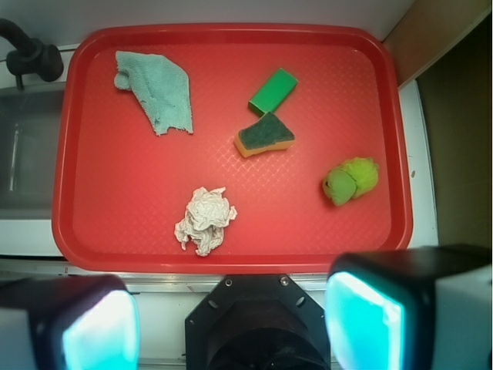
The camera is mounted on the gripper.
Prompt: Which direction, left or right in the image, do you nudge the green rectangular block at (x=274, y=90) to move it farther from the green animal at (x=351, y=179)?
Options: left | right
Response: left

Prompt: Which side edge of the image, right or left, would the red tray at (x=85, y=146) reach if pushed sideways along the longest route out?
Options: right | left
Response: right

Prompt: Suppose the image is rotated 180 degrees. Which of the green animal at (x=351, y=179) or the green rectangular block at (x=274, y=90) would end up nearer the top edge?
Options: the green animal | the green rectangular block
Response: the green animal

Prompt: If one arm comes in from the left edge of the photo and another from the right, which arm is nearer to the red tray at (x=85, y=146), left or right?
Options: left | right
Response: left

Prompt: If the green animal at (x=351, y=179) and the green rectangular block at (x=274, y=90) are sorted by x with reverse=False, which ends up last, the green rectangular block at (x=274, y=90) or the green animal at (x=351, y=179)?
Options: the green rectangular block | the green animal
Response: the green animal

